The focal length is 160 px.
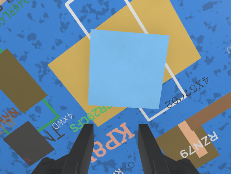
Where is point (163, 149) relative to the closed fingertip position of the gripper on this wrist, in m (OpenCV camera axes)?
(0.046, 0.017, 0.010)

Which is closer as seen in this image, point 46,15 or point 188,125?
point 46,15

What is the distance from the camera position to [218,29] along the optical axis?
0.432 ft

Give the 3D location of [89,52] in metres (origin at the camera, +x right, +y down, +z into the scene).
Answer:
(-0.022, -0.029, 0.133)

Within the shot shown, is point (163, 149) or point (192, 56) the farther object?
point (163, 149)

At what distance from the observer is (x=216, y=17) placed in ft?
0.424

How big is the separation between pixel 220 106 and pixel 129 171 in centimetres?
10.7

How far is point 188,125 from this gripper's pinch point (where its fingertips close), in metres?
0.069

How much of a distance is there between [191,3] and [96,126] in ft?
0.425

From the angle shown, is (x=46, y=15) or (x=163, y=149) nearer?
(x=46, y=15)

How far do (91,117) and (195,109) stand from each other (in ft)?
0.315

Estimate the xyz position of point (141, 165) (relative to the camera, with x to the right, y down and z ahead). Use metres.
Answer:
(0.026, 0.079, 0.162)

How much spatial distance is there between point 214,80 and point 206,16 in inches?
2.14

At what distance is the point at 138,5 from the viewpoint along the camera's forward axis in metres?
0.126

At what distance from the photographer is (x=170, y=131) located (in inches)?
6.04

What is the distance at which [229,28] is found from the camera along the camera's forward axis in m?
0.132

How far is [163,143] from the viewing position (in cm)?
15.6

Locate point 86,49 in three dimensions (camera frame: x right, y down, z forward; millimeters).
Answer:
(-24, -31, 133)

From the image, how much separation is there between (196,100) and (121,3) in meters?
0.106

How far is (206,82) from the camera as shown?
14.3cm

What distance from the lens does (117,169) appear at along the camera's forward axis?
162mm

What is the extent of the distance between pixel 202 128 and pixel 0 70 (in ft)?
0.613

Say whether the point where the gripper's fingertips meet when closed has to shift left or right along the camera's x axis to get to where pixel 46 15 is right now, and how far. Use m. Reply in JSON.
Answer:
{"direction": "left", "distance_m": 0.054}

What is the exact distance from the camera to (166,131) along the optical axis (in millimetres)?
153
